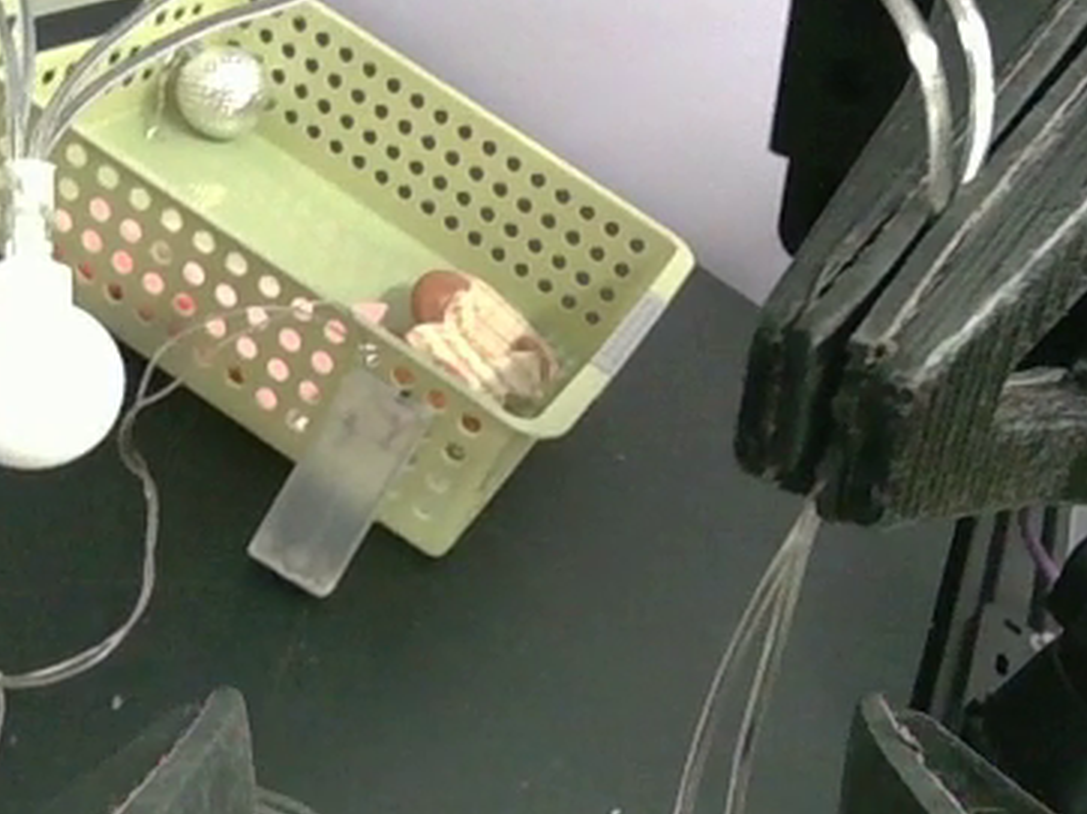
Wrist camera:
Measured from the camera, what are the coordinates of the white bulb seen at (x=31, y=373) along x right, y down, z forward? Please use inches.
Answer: (-1.8, 0.0, 4.1)
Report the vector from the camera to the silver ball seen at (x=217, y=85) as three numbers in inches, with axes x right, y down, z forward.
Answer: (-6.5, -5.5, 23.3)
